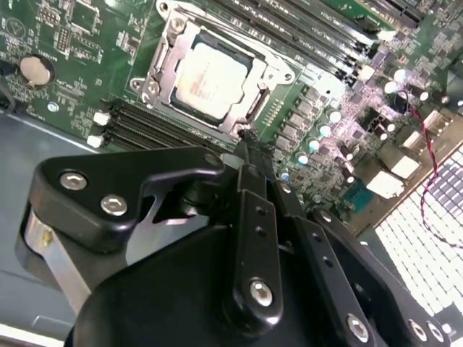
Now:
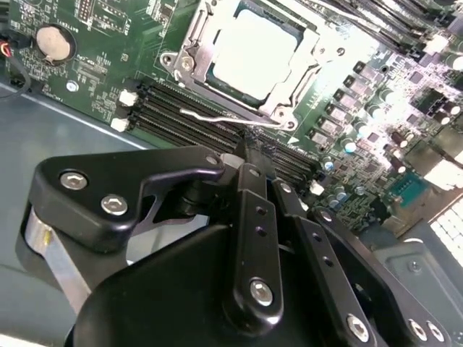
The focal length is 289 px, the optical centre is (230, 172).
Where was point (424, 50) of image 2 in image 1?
[357, 76]
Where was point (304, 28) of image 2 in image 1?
[253, 58]
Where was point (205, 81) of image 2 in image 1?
[170, 102]
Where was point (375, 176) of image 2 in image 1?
[329, 186]
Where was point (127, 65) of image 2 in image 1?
[101, 89]
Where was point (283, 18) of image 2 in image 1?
[234, 49]
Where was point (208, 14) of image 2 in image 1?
[169, 46]
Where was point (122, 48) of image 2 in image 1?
[96, 74]
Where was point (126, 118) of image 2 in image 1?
[101, 136]
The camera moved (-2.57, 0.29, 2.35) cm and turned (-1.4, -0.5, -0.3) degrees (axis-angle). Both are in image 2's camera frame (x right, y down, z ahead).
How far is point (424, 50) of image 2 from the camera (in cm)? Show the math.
Match in image 1: (357, 76)
Lens distortion: small
With the camera's turn undone = (357, 76) rotated by (1.4, 0.5, 0.3) degrees = (362, 68)
Disparity in x = 362 - 424 = -62 px
Pixels from centre = 362 - 230 = 132 px
Depth = (focal length × move right - pixels from centre × move ahead) / disparity = (289 × (-2.57) - 132 × 2.35) / (-62) = (-742.73 - 310.2) / (-62) = -1052.93 / (-62) = 17.0 cm
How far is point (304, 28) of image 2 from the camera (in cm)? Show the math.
Match in image 1: (253, 58)
Lens distortion: small
With the camera's turn undone = (253, 58) rotated by (1.4, 0.5, 0.3) degrees = (256, 50)
Disparity in x = 256 - 304 = -48 px
Pixels from centre = 256 - 230 = 26 px
Depth = (focal length × move right - pixels from centre × move ahead) / disparity = (289 × (-2.57) - 26 × 2.35) / (-48) = (-742.73 - 61.1) / (-48) = -803.83 / (-48) = 16.7 cm
